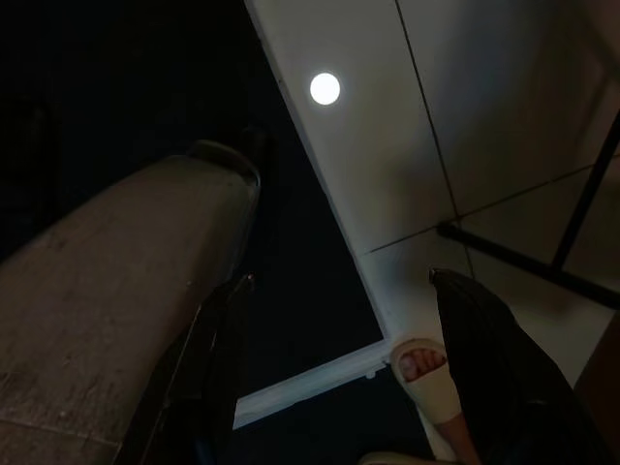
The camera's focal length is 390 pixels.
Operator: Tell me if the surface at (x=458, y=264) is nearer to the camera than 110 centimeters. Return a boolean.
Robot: True
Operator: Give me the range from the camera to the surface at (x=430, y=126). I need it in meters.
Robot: I'd say 0.624 meters.
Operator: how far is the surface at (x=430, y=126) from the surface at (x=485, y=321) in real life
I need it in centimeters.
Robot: That's roughly 59.2 centimeters.
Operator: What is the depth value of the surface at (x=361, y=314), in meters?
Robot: I'd estimate 0.696 meters.
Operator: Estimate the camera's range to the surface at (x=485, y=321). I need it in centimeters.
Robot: Maybe 8.3 centimeters.
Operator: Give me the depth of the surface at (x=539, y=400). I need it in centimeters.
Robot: 6.6 centimeters from the camera.
